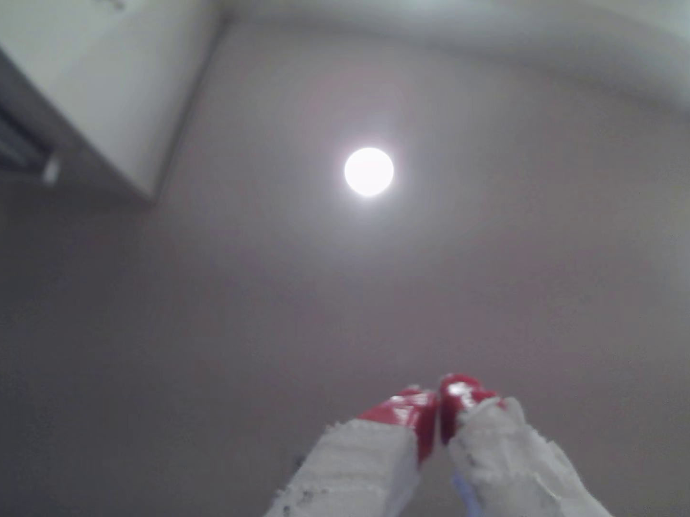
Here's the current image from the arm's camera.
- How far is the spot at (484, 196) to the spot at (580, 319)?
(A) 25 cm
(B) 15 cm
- (A)
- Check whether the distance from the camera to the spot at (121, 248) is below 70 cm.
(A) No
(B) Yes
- (A)
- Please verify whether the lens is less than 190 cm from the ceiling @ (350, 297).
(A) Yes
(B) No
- (A)
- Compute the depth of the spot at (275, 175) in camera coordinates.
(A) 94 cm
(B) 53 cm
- (A)
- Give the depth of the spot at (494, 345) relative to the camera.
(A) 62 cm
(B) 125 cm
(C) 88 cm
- (C)
